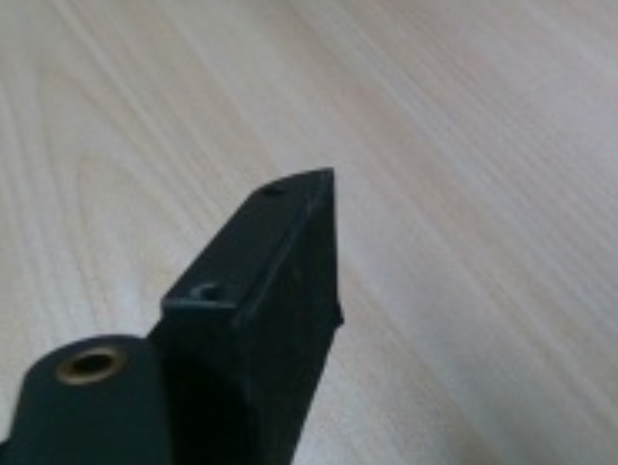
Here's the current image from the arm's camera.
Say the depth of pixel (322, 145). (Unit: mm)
179
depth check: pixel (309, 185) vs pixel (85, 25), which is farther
pixel (85, 25)
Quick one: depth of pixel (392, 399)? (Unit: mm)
142
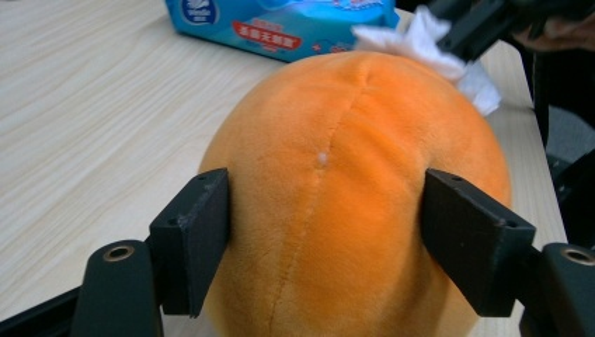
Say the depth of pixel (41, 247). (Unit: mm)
148
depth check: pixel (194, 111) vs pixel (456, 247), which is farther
pixel (194, 111)
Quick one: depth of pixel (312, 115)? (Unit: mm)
87
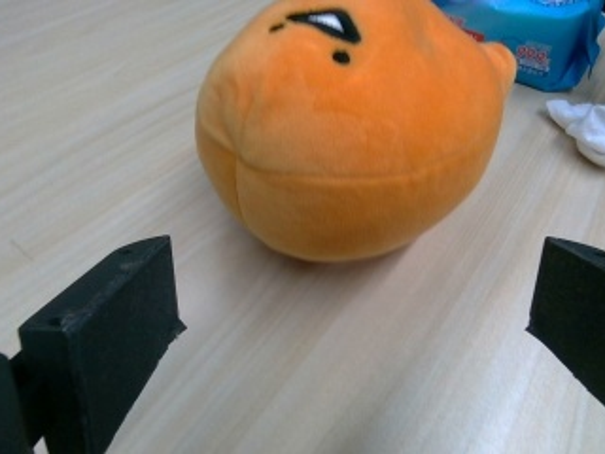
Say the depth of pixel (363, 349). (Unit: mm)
177
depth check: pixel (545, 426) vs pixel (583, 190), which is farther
pixel (583, 190)
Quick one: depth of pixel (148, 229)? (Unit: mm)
213
